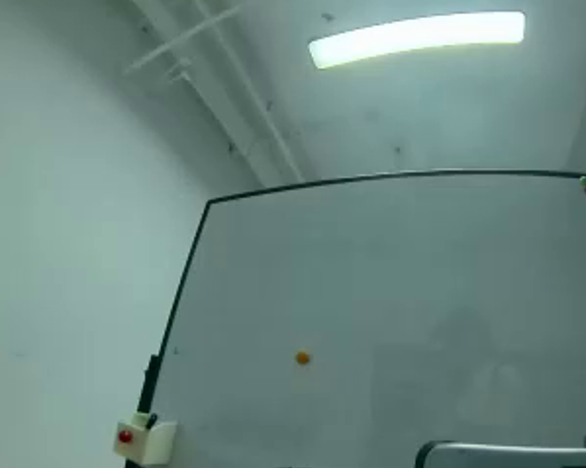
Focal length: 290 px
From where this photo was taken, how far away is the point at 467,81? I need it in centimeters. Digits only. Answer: 249.8
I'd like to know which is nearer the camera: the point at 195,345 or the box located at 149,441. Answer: box located at 149,441
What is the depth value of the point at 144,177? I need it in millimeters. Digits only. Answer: 2190
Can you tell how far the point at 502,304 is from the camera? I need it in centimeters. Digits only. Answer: 58.5
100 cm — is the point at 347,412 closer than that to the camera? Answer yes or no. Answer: yes
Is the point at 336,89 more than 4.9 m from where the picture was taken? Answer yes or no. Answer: no
